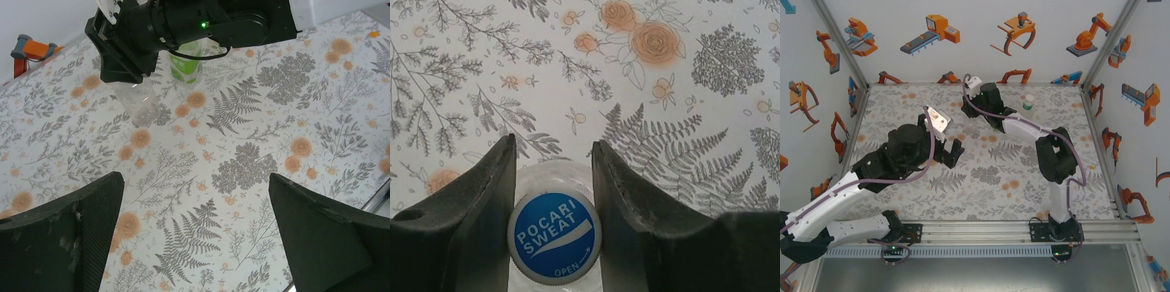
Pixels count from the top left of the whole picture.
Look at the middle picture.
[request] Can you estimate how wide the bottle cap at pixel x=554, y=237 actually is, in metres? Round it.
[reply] I'd estimate 0.03 m.
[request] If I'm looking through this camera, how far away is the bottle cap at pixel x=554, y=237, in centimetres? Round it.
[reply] Depth: 11 cm.
